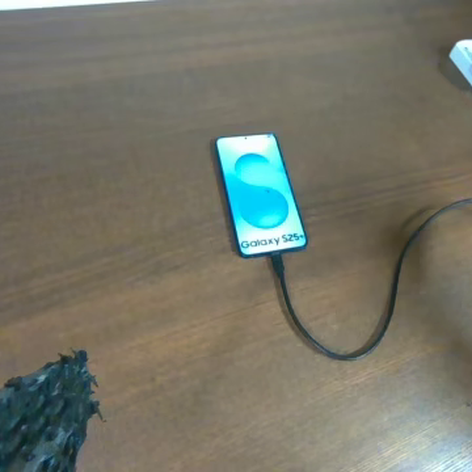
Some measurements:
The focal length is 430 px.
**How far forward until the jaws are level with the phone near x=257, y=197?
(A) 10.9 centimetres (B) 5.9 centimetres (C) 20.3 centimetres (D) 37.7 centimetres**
(D) 37.7 centimetres

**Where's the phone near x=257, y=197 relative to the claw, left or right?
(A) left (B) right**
(A) left

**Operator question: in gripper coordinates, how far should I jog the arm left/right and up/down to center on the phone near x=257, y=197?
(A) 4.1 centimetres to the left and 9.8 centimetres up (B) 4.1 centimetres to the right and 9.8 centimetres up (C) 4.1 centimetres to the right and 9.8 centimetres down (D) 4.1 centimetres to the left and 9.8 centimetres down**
(D) 4.1 centimetres to the left and 9.8 centimetres down

